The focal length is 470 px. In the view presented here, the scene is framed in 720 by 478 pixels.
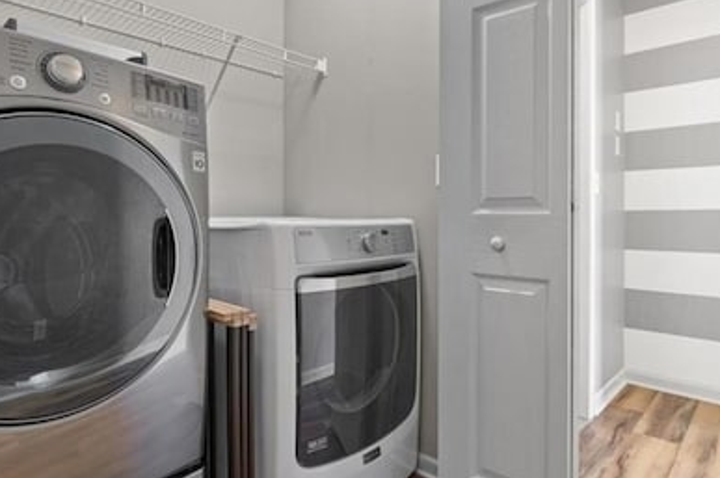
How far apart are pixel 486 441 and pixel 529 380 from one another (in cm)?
25

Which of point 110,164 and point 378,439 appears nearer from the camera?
point 110,164

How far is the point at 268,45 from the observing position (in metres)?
2.08

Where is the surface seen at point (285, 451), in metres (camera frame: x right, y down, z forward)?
(-0.21, 0.59, 1.34)

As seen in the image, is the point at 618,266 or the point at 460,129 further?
the point at 618,266

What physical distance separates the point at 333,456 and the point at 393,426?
286mm

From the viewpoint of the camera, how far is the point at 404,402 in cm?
173

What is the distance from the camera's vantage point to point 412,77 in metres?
1.85

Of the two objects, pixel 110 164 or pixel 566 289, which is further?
pixel 566 289

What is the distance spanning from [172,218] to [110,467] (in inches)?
21.8

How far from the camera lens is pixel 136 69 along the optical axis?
1.04 metres

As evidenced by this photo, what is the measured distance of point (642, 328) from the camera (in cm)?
286

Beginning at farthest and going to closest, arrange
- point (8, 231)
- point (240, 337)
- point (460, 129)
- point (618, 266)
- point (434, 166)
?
point (618, 266)
point (434, 166)
point (460, 129)
point (240, 337)
point (8, 231)

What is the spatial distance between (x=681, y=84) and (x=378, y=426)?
8.33ft

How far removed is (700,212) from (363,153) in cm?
197

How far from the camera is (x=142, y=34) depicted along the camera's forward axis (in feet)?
5.96

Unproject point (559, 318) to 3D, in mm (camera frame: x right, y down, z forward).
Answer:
(518, 207, 1267)

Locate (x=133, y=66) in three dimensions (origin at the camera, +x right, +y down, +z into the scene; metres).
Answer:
(-0.51, -0.39, 1.03)

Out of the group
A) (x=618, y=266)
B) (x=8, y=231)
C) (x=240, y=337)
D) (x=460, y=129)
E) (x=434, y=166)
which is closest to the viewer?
(x=8, y=231)

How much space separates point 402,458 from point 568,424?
0.67 metres

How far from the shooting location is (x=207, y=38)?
1.99 m

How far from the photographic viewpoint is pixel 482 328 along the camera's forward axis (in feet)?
4.69

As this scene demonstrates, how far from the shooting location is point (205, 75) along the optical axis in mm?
2015
